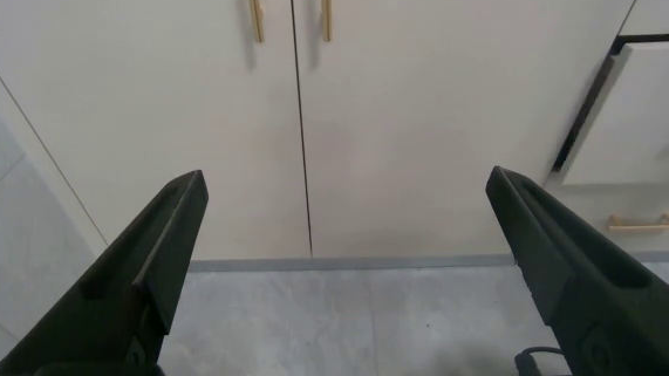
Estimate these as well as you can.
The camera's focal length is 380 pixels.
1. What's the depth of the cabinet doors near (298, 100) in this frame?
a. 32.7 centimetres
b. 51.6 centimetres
b
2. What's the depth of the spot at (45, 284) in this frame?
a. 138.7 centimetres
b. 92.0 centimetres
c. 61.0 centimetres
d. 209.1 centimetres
c
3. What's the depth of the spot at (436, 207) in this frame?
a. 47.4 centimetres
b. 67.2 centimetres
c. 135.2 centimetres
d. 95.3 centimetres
b
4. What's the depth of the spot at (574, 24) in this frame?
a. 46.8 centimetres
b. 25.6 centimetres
a
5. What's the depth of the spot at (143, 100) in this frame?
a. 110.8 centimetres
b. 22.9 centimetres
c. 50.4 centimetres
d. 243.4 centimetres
c
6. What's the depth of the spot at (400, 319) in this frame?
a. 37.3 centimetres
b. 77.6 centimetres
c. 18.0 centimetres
b
